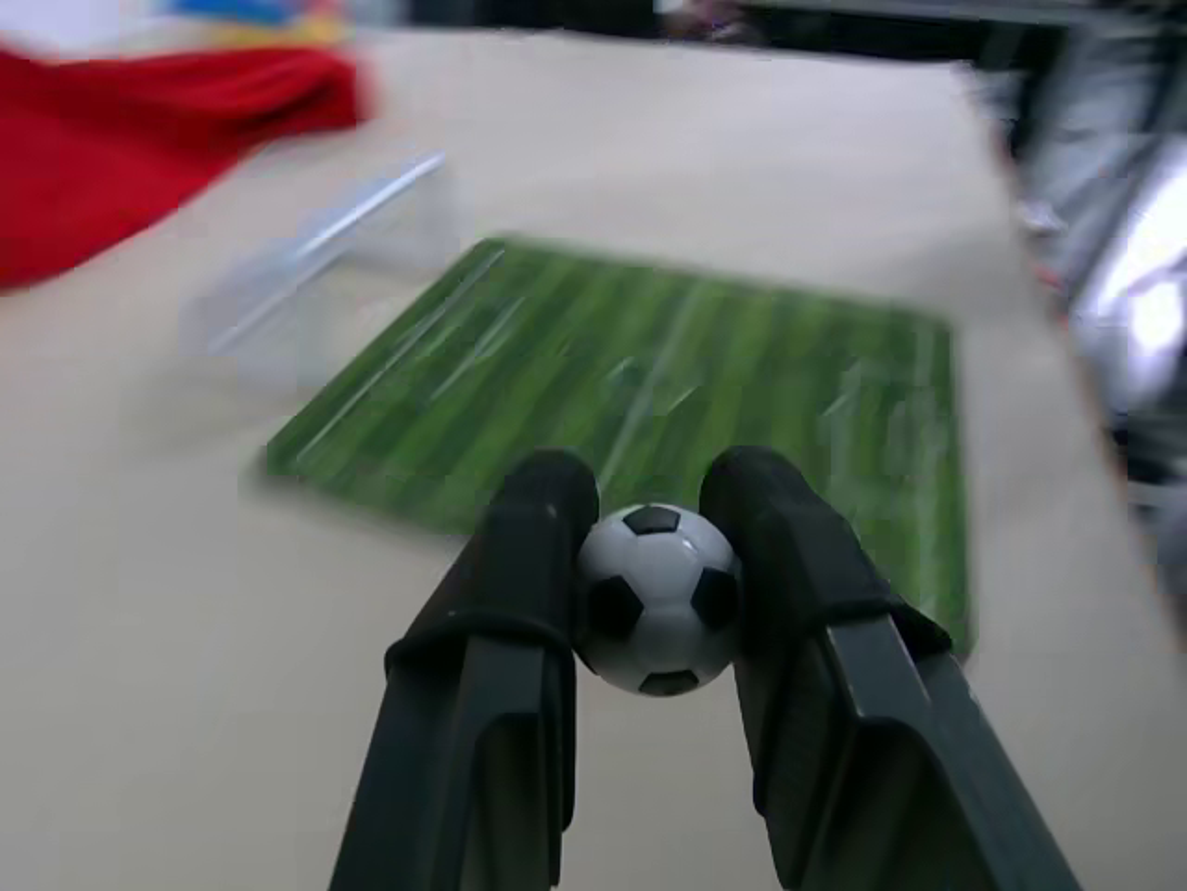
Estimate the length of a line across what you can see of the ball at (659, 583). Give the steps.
Physical size ≈ 2.1 cm
Endpoints: (654, 695), (664, 506)
Size in pixels = √((664 - 654)² + (695 - 506)²) = 189 px
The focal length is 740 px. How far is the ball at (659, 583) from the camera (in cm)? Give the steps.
Depth = focal length × physical size / size in pixels = 740 × 2.1 / 189 = 8.2 cm
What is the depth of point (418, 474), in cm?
26.2
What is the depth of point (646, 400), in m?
0.293
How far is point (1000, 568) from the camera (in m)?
0.221
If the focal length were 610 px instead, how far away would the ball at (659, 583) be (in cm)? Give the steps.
Depth = focal length × physical size / size in pixels = 610 × 2.1 / 189 = 6.8 cm
